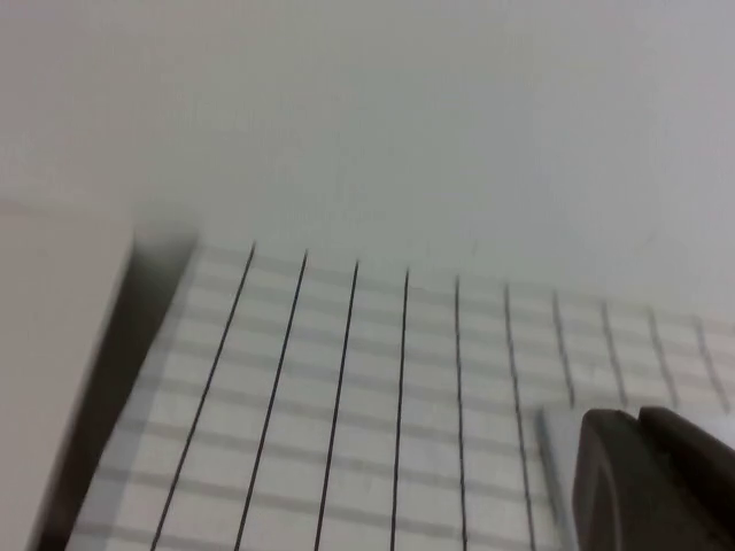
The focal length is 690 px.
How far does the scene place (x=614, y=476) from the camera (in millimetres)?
91

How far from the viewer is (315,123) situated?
21.55 inches

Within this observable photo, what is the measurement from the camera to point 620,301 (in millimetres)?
690

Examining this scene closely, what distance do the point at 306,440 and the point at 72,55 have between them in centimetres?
33.0

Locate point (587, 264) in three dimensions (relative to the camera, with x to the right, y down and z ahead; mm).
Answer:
(210, -19, 653)

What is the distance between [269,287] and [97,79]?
0.216 meters

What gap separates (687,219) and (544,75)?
0.201 m

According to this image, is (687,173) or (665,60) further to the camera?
(687,173)

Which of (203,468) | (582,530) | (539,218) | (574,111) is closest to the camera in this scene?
(582,530)

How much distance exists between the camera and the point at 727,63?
50.1 centimetres

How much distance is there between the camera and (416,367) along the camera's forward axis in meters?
0.579

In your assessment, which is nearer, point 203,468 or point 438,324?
point 203,468

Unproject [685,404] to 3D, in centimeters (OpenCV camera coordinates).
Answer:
(28.0, 10.4, 60.9)

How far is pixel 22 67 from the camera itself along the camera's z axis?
52.3 centimetres

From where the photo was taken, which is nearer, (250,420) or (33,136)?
(250,420)

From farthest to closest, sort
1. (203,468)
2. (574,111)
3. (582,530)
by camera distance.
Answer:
1. (574,111)
2. (203,468)
3. (582,530)

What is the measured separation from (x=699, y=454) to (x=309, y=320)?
51.0cm

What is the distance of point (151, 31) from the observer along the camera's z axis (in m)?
0.498

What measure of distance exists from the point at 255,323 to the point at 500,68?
27.9cm

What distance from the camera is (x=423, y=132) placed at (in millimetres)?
550

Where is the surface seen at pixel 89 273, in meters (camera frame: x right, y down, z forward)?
(-0.231, -0.009, 0.589)

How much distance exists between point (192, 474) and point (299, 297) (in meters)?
0.196

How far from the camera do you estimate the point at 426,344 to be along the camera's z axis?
1.973 ft
